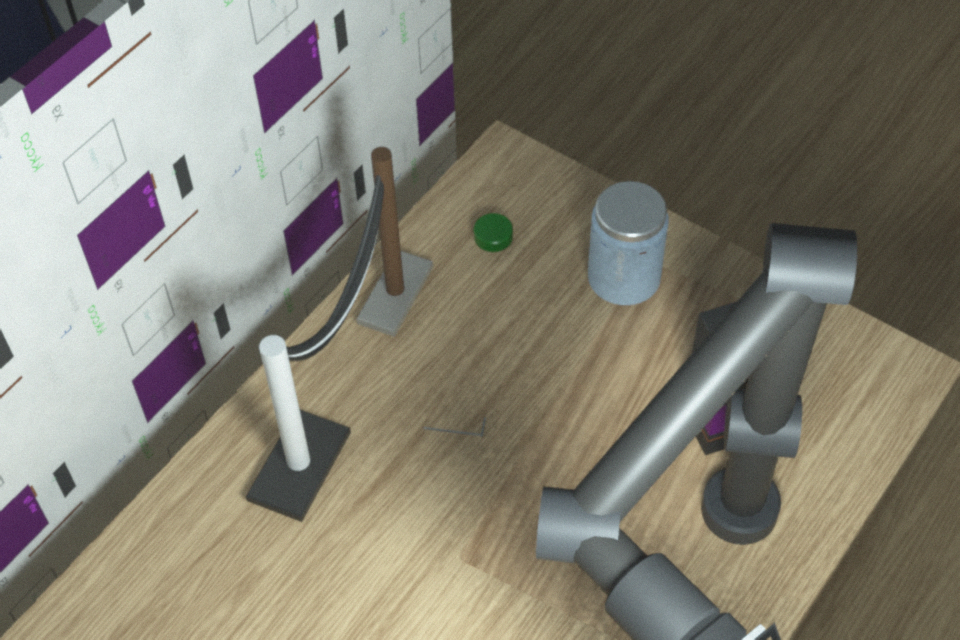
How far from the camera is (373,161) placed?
1.648m

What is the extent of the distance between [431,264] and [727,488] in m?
0.483

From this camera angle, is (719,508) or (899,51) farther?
(899,51)

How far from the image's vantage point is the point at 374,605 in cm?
162.8

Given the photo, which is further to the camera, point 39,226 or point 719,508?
point 719,508

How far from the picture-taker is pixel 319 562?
1658 mm

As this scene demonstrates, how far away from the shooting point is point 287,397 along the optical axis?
1.585m

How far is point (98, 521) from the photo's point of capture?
1.829 m

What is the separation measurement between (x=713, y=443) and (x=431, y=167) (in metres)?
0.638

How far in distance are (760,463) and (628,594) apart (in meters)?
0.329

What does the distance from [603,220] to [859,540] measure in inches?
35.47

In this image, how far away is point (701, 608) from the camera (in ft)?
4.131

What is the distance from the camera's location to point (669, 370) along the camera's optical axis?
1795 millimetres

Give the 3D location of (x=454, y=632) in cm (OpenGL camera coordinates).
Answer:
(-2.7, -33.2, -160.9)

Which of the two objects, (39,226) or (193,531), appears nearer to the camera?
(39,226)

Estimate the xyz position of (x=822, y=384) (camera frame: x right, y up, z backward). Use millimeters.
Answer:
(403, -76, -1781)

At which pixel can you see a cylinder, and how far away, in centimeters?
(493, 232), 189.4 centimeters

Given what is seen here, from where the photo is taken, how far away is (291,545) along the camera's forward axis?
167.1cm
